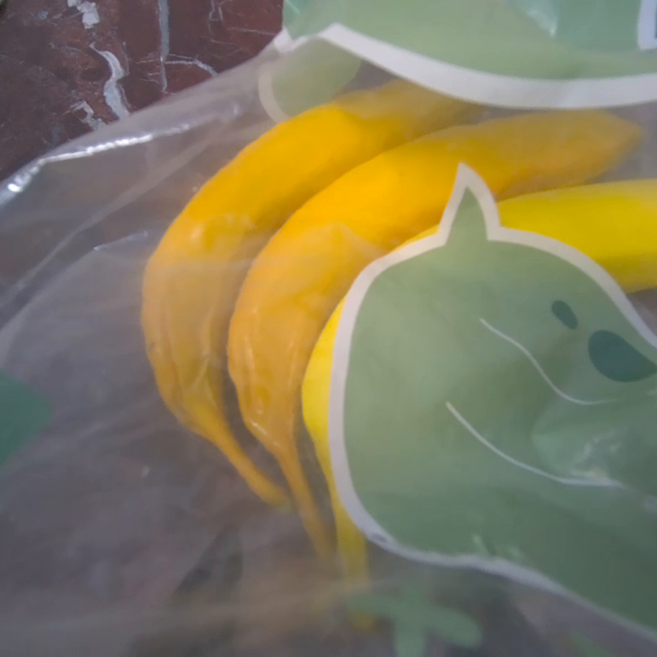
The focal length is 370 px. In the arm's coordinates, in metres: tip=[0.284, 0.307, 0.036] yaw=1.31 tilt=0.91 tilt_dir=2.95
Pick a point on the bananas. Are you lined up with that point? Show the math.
Bananas: pixel (391, 215)
Spot straight below the gripper: (345, 537)
Error right in the image ≈ 0.019 m
Error up in the image ≈ 0.091 m
Image right, in the arm's axes = (cos(yaw), sin(yaw)) = (cos(1.31), sin(1.31)) = (0.258, 0.966)
Image up, in the arm's axes = (-sin(yaw), cos(yaw)) = (-0.966, 0.258)
Move = error right * image right + error up * image up = 0.019 * (0.258, 0.966) + 0.091 * (-0.966, 0.258) = (-0.083, 0.042) m
Goal = tip + move = (0.284, 0.307) + (-0.083, 0.042) = (0.201, 0.349) m
Distance to move = sqrt((-0.083)^2 + 0.042^2) = 0.093 m
Lined up (within 0.02 m)? 0.093 >= 0.02, so no
